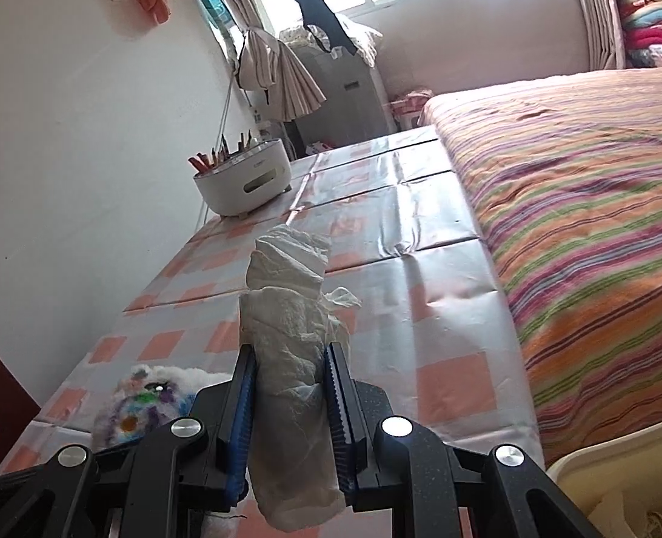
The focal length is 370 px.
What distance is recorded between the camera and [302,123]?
82.31 inches

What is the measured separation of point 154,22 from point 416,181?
114.6cm

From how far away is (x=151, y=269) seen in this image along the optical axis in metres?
0.92

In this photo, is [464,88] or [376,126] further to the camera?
[464,88]

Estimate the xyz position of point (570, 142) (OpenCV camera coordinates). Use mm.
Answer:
(435, -220, 538)

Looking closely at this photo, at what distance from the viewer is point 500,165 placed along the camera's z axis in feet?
1.85

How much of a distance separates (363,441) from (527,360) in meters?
0.26

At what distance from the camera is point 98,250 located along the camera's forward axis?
2.477 ft

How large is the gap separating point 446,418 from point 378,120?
2.12m

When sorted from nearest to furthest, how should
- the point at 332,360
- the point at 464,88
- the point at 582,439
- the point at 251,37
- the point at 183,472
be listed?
the point at 183,472 < the point at 332,360 < the point at 582,439 < the point at 251,37 < the point at 464,88

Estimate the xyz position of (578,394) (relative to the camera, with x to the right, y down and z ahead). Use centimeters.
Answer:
(20.8, 10.2, 24.6)

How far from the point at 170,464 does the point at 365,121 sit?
2239 millimetres

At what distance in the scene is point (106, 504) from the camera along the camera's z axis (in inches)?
2.30

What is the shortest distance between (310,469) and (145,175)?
103.5 cm

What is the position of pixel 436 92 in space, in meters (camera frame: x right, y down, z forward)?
(0.773, -1.237, 2.364)

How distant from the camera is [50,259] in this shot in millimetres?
622

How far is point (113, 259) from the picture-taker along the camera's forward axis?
0.80m

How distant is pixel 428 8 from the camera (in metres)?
2.06

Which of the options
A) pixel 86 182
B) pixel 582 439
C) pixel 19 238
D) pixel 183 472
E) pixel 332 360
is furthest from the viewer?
pixel 86 182

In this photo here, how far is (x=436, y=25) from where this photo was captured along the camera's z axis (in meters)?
2.12

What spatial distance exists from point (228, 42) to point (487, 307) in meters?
1.74

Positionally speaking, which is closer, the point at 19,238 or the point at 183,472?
the point at 183,472
